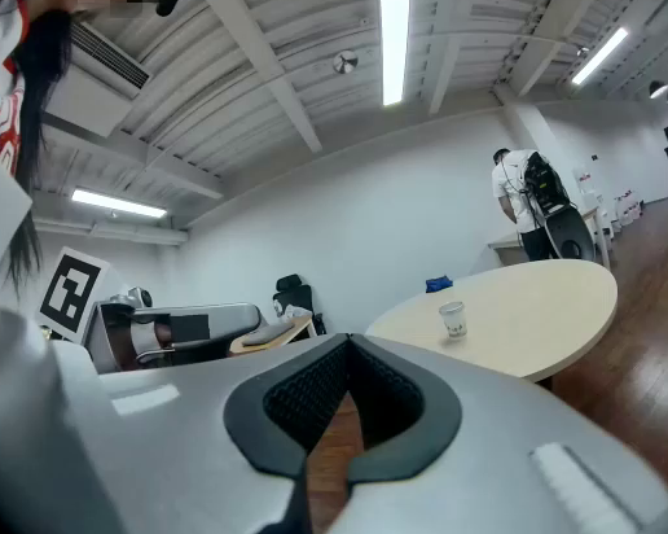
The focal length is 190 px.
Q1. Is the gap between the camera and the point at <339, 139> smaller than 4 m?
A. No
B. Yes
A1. B

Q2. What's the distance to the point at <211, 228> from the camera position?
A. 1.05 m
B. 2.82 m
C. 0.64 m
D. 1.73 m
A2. B

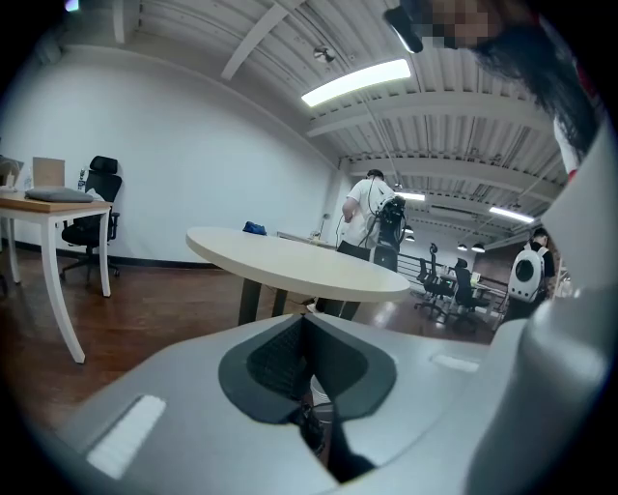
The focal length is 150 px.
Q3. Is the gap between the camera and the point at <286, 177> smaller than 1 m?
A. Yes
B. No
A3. B

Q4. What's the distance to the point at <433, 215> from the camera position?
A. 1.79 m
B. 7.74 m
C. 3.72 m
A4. C

